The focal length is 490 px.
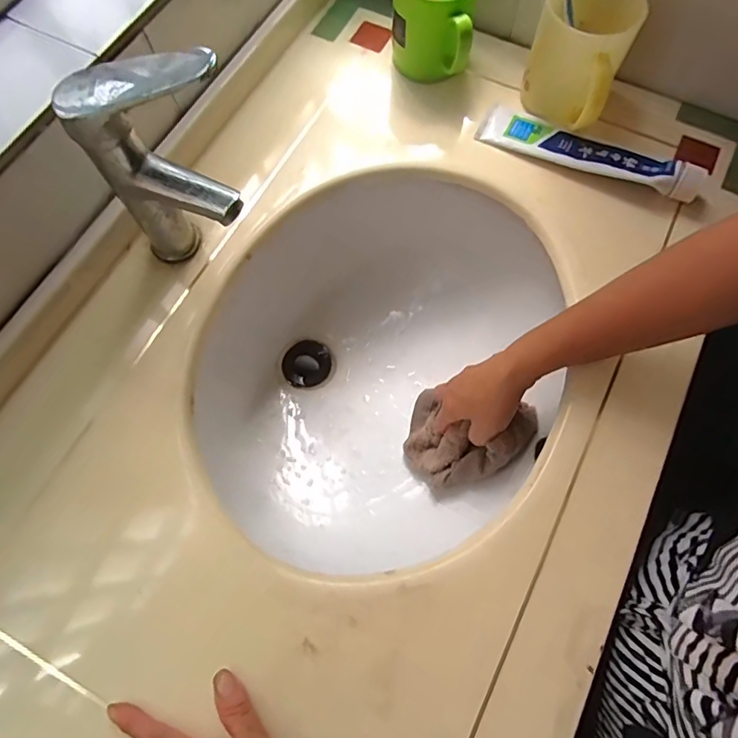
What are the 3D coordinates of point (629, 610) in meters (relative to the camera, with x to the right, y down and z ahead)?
(0.199, 0.184, 0.373)

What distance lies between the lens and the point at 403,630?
362 millimetres

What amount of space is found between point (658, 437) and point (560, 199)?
245mm

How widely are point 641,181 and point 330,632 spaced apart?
19.01 inches

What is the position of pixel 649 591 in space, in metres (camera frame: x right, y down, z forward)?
(0.220, 0.175, 0.385)

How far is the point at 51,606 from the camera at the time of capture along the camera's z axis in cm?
37.7

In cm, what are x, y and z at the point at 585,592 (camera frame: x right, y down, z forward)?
(16.3, 16.8, 36.8)

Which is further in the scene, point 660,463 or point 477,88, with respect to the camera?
point 477,88

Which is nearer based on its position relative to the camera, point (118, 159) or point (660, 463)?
point (118, 159)

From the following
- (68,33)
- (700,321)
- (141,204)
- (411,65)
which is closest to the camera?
(700,321)

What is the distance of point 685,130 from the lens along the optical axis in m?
0.512

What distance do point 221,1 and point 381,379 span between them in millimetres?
512

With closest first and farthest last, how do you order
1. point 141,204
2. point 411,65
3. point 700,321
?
1. point 700,321
2. point 141,204
3. point 411,65

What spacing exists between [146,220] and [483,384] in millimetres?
319

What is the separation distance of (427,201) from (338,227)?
11.7 centimetres

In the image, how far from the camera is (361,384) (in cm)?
60.5

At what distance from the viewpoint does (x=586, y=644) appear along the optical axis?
0.355 metres

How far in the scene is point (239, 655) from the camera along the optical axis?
37.6 centimetres

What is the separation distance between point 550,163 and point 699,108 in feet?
0.614

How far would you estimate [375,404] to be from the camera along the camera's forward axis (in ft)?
1.942

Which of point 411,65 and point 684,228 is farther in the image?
point 411,65

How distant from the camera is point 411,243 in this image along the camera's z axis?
610 millimetres

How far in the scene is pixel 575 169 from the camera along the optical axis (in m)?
0.486
